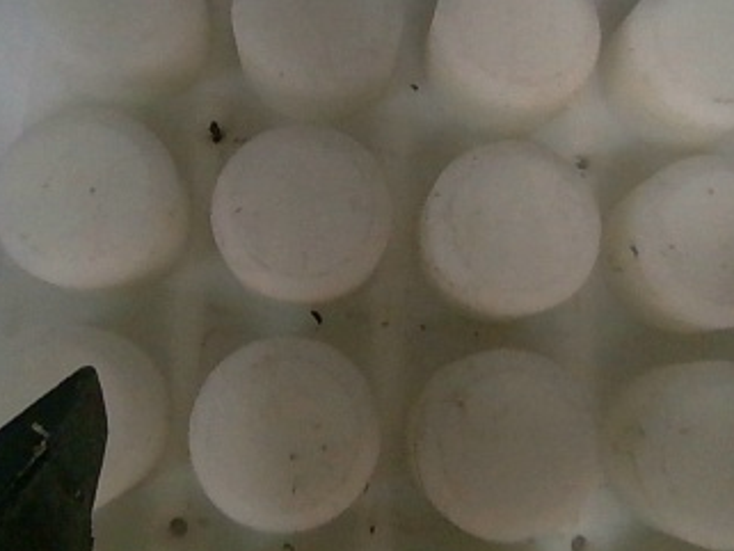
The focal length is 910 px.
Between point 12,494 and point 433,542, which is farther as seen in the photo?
point 433,542

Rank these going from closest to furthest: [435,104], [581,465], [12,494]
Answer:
[12,494], [581,465], [435,104]

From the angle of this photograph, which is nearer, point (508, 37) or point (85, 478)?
point (85, 478)

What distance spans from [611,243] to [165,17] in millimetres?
80

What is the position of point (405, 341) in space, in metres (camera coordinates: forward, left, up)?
(0.148, -0.006, -0.010)

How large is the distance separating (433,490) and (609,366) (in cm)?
3.7

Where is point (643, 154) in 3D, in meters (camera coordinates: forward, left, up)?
(0.157, -0.049, 0.021)

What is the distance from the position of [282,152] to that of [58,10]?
0.140 ft

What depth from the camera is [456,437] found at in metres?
0.132

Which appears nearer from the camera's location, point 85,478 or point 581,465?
point 85,478

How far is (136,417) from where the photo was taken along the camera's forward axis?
136 millimetres

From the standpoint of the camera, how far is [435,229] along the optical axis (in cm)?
14.1

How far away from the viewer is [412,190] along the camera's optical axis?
0.151 metres

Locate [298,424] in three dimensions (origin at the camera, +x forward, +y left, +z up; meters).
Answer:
(0.132, 0.010, -0.021)

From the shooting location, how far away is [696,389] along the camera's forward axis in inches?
5.29

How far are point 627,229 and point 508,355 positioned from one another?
0.028 meters

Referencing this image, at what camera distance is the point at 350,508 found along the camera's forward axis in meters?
0.144

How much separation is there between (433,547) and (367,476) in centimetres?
2.1

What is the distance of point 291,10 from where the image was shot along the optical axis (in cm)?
14.2

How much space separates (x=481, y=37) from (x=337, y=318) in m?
0.050

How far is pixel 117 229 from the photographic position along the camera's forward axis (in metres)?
0.136

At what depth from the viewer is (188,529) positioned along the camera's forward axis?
5.68 inches

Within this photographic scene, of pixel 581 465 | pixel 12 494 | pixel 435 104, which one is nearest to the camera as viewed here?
pixel 12 494
